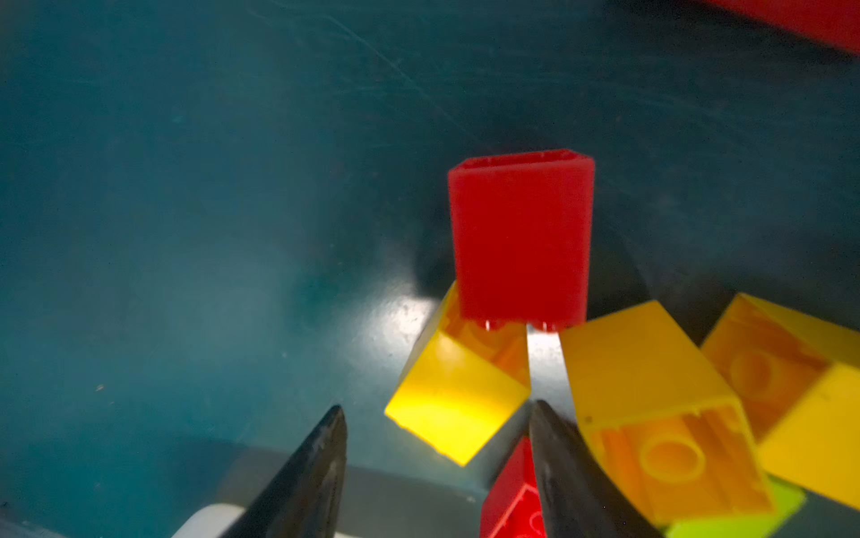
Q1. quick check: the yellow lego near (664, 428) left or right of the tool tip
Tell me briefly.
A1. Right, as far as I can tell.

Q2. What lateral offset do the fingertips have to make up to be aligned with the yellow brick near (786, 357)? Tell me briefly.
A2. 89 mm right, approximately.

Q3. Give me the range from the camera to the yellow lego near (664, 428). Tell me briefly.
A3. 70 mm or so.

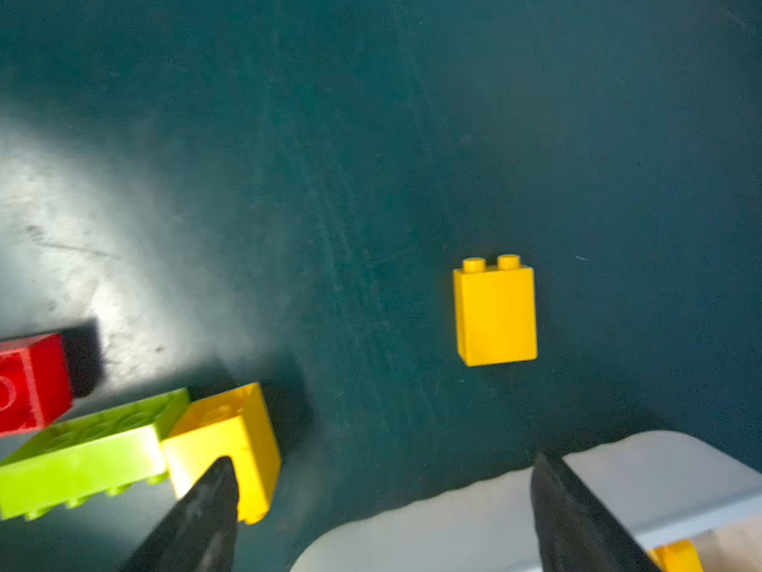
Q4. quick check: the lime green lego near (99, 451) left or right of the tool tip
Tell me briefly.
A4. Left, as far as I can tell.

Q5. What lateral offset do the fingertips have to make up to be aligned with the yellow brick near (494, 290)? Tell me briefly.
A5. 53 mm right, approximately.

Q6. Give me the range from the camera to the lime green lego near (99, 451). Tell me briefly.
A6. 157 mm or so.

